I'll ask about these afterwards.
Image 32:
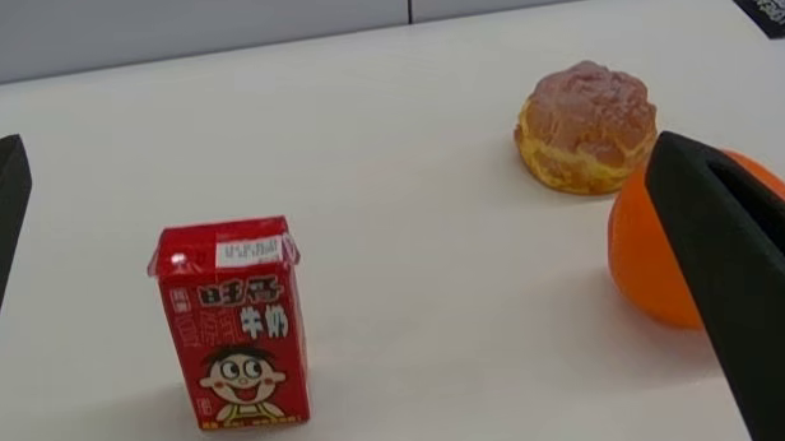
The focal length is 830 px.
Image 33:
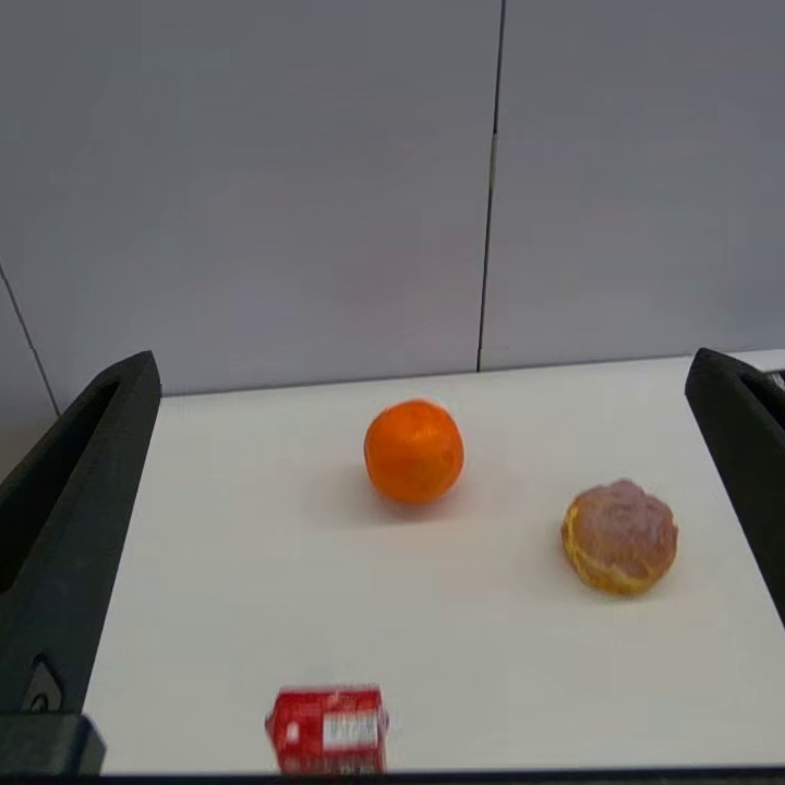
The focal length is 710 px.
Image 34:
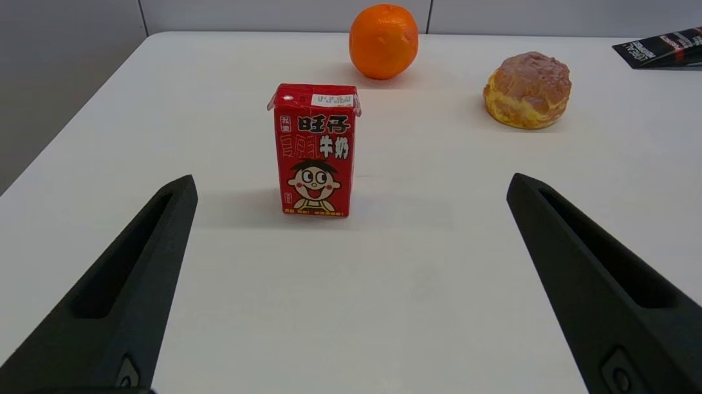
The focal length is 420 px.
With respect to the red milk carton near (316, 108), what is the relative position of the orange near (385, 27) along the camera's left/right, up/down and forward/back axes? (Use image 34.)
right 6.6 cm, up 12.4 cm and forward 17.9 cm
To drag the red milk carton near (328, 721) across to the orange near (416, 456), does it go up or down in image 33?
up
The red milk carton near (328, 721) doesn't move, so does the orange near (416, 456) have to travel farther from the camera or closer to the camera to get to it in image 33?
closer
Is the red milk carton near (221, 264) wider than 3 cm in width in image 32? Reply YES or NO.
YES
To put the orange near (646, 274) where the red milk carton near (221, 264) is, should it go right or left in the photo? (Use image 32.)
left
